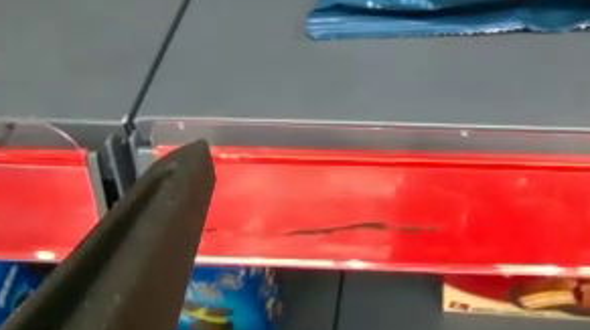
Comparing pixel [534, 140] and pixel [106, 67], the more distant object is pixel [106, 67].
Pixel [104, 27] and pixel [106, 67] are 2.4 cm apart.
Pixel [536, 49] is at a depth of 22.2 cm.
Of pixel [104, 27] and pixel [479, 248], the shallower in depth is pixel [479, 248].
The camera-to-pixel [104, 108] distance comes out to 23.4 cm.
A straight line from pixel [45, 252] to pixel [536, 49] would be 18.5 cm long.
